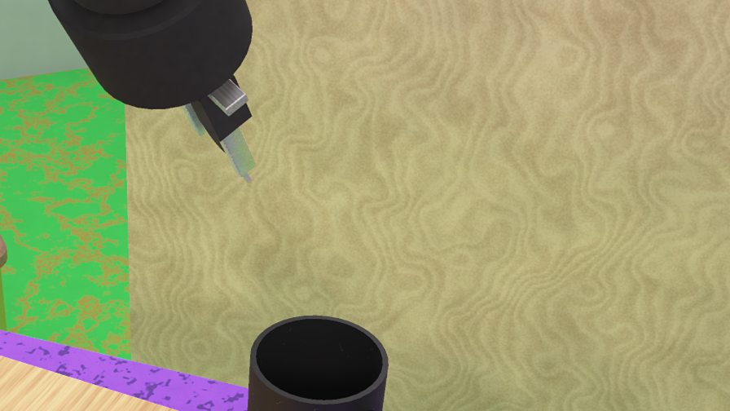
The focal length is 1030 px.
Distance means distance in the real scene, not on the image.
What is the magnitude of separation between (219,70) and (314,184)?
460mm

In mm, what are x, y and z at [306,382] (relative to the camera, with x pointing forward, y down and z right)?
(585, 100, -33)

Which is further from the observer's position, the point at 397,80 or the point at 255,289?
the point at 255,289

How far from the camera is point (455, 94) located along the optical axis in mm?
854

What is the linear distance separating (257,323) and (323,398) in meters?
0.44

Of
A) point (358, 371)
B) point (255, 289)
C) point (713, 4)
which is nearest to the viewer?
point (358, 371)

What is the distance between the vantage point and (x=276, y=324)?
555 millimetres

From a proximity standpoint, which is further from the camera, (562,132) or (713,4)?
(562,132)

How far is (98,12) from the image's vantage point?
0.44 metres

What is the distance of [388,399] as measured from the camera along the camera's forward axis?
1.03m

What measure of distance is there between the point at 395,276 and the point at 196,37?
1.764 feet

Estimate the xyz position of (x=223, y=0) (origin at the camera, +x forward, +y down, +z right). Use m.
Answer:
(0.449, -0.089, -0.061)

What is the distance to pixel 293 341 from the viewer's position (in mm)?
567

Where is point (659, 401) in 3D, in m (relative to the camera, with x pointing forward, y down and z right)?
(0.954, 0.181, 0.272)

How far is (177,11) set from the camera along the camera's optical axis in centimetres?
43.1

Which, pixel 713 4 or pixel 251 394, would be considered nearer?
pixel 251 394

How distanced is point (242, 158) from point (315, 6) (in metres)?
0.32

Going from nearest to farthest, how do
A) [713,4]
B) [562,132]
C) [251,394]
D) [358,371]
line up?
1. [251,394]
2. [358,371]
3. [713,4]
4. [562,132]

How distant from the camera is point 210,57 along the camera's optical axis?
46.0 cm

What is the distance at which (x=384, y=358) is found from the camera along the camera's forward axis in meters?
0.54

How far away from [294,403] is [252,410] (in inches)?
1.41

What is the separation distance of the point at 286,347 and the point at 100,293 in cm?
178.5

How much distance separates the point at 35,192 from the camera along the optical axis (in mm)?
2602
